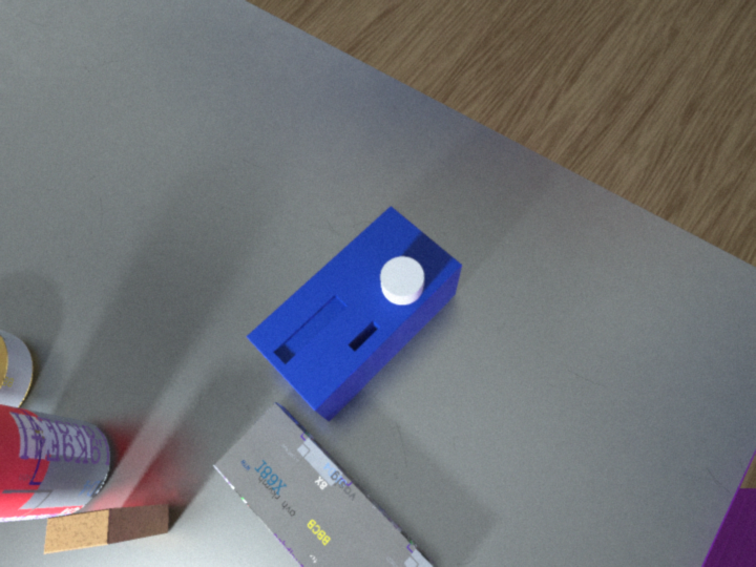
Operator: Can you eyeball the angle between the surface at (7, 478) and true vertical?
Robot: 0°
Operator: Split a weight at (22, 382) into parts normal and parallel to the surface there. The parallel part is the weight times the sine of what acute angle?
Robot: 90°
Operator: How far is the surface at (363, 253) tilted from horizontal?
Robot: 0°
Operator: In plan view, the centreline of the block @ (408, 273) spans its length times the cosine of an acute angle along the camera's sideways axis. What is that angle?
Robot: 45°
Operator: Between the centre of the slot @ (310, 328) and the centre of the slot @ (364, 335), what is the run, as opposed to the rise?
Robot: 0.04 m
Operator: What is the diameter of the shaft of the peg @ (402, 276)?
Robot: 0.03 m
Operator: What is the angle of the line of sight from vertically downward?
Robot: 23°
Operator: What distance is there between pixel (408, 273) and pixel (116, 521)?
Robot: 0.23 m
